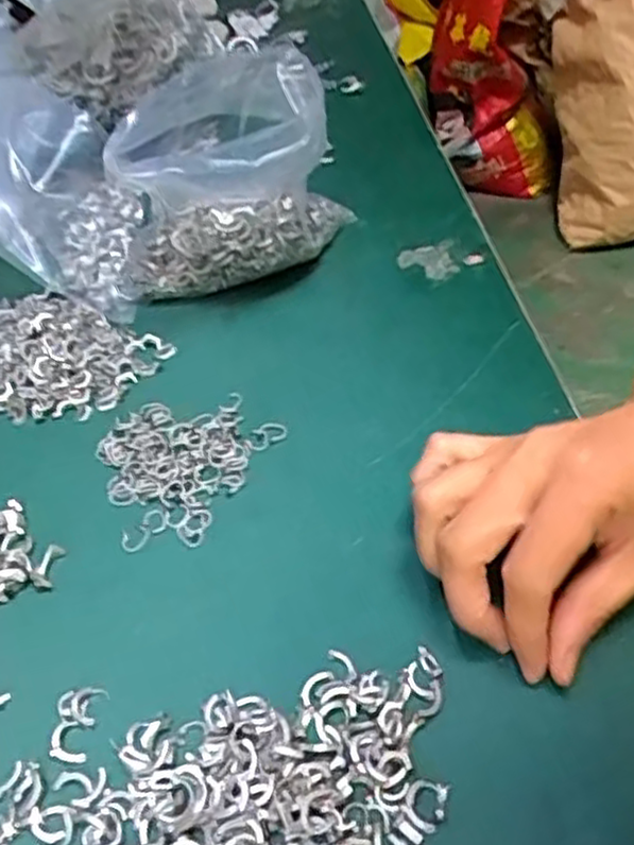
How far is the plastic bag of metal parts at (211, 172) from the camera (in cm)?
41.2
